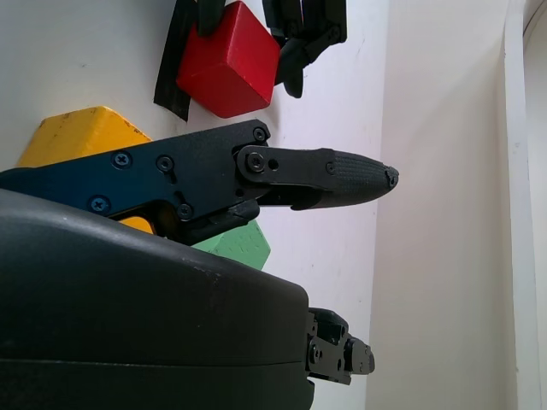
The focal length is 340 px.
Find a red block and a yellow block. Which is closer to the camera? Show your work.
Red block: at (228, 67), depth ≈ 19.3 cm
Yellow block: at (90, 131), depth ≈ 11.9 cm
Depths: 11.9 < 19.3
Answer: yellow block
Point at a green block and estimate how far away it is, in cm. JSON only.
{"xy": [244, 243], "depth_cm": 19.9}
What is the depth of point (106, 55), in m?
0.173
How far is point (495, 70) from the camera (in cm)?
85.7
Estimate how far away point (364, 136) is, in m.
0.630
